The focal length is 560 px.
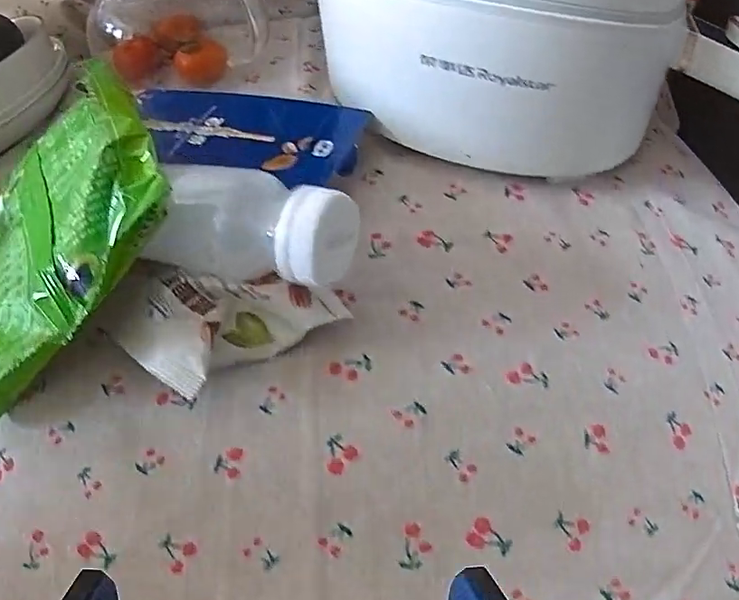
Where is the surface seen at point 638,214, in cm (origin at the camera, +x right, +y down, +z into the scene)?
(16.2, -5.9, 30.9)

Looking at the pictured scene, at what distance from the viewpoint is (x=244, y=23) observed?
1.202 ft

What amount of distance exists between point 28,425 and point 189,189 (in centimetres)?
13.0

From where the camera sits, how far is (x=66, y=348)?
0.24 m

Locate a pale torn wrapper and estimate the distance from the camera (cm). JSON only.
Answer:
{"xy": [227, 331], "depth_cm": 23.6}

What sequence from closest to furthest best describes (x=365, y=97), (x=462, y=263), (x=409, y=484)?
(x=409, y=484) → (x=462, y=263) → (x=365, y=97)

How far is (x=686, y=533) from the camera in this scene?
0.19m

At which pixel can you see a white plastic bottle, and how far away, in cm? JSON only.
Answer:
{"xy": [254, 230], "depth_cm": 21.4}

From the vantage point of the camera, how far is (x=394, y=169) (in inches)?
12.70

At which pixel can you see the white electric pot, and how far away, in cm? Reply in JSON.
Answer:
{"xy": [498, 23], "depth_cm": 23.3}

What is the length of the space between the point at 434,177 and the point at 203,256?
15.1 centimetres

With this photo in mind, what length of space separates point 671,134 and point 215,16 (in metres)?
0.34

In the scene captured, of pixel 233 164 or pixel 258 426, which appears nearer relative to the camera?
pixel 258 426

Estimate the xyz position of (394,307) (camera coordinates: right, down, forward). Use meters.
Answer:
(0.012, 0.003, 0.260)

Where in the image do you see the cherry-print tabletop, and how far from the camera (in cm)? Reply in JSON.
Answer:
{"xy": [462, 429], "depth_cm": 22.1}

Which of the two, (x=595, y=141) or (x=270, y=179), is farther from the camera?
(x=595, y=141)

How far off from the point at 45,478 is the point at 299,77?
31.9cm

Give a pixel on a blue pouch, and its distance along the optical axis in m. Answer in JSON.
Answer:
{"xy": [254, 135], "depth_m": 0.305}

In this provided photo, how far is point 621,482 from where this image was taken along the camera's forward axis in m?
0.21

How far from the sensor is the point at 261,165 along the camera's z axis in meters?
0.29

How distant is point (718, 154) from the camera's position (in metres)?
0.52

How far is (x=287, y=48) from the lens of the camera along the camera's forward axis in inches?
16.68

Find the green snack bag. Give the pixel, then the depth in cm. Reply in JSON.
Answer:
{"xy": [61, 220], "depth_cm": 22.7}
